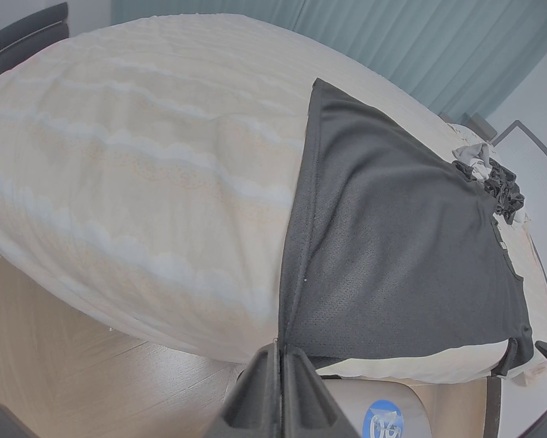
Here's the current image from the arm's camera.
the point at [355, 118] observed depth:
26.6 centimeters.
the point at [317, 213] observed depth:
15.0 centimeters.
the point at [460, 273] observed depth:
17.7 centimeters.
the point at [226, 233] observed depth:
12.4 centimeters.
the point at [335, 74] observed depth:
50.3 centimeters.
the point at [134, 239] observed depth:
10.6 centimeters.
